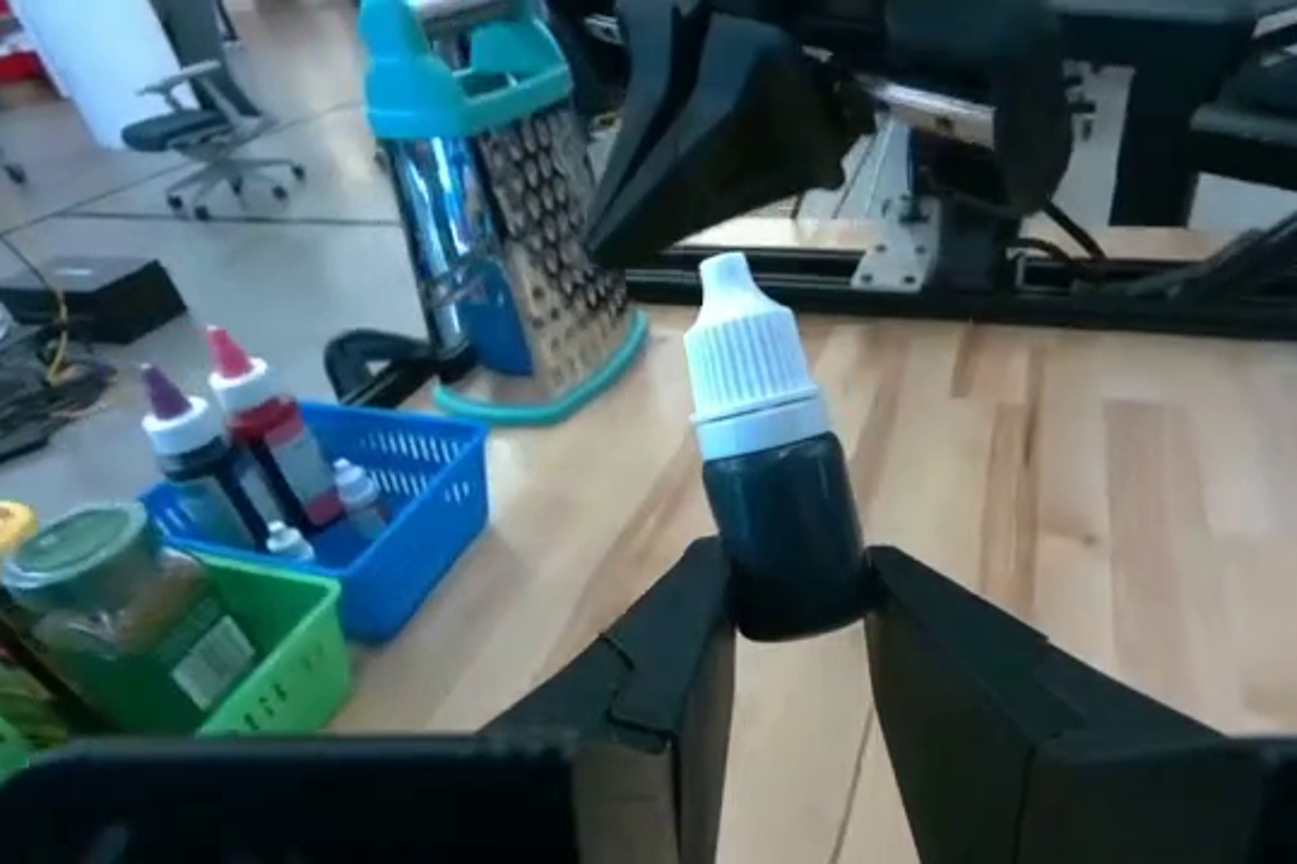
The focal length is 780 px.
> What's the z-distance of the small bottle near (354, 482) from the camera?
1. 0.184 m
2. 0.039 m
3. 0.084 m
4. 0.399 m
4. 0.399 m
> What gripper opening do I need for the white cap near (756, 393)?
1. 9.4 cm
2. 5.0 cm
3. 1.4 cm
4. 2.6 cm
3. 1.4 cm
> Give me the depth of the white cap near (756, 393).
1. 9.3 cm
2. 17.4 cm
1. 9.3 cm
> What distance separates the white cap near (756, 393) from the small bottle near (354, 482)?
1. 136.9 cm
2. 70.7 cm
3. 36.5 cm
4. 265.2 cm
3. 36.5 cm
